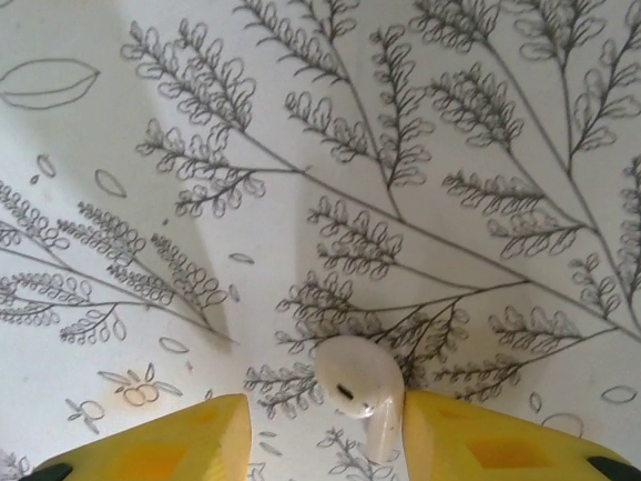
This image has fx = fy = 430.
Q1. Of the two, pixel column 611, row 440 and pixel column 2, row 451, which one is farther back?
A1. pixel column 2, row 451

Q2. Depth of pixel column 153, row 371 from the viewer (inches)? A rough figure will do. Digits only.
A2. 4

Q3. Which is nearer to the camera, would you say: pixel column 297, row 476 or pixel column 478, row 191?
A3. pixel column 478, row 191

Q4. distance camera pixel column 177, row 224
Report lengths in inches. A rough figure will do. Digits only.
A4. 3

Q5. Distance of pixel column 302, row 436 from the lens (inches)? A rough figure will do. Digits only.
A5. 4

